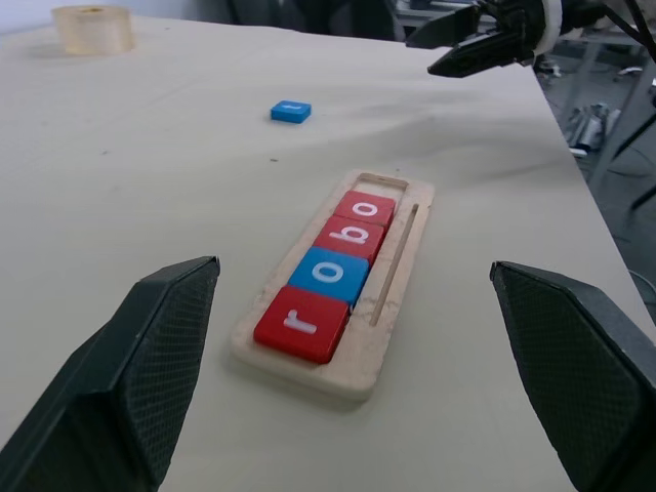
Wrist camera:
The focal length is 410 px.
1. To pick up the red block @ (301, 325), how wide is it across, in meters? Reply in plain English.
Width-wise, the red block @ (301, 325) comes in at 0.030 m.
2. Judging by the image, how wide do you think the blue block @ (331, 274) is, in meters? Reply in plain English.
The blue block @ (331, 274) measures 0.030 m across.
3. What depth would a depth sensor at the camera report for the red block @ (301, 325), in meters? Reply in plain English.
Relative to the camera, the red block @ (301, 325) sits at a depth of 0.149 m.
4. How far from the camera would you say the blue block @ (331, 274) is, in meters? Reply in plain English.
The blue block @ (331, 274) sits 0.173 m from the camera.
